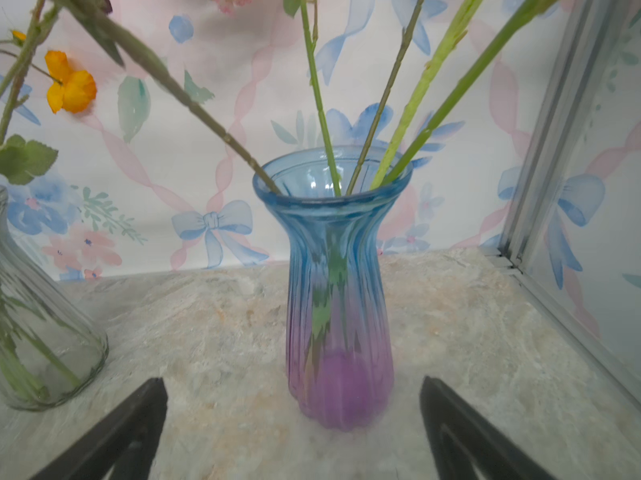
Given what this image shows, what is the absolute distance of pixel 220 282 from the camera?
0.441 metres

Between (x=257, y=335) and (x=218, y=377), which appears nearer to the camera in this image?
(x=218, y=377)

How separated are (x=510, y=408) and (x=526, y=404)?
15mm

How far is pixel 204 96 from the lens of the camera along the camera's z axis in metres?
0.366

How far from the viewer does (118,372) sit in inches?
12.31

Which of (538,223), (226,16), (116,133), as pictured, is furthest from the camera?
(538,223)

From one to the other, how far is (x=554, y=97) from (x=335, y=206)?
1.237 feet

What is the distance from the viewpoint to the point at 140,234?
1.521ft

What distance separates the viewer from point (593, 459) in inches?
9.36

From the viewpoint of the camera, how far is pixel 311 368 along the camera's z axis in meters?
0.240

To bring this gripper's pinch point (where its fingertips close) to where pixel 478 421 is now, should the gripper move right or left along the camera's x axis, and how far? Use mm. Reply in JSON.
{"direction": "right", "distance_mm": 49}

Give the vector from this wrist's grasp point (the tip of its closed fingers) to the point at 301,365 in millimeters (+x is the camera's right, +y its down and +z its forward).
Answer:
(-11, 56, 151)

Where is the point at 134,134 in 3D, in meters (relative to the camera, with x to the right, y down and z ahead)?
(-0.283, -0.149, 0.383)

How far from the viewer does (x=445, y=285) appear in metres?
0.405

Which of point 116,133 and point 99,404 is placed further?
point 116,133

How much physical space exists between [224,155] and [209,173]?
3.9cm

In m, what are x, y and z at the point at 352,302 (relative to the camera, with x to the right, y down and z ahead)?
(0.024, 0.046, 0.216)

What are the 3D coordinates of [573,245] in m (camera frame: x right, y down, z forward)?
(0.314, 0.006, 0.368)

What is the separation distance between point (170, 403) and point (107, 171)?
470 mm

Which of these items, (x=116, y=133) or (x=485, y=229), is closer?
(x=116, y=133)

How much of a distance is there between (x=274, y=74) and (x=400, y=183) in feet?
0.923

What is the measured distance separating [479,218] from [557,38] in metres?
0.228

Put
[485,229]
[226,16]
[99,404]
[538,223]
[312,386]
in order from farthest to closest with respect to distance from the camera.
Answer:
[485,229] > [538,223] > [226,16] > [99,404] > [312,386]

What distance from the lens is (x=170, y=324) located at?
37.3cm

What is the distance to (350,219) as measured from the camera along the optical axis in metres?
0.169

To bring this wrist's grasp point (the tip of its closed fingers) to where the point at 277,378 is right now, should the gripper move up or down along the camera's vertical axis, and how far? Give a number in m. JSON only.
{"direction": "down", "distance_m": 0.096}

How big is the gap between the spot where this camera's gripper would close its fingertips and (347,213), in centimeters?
9.9
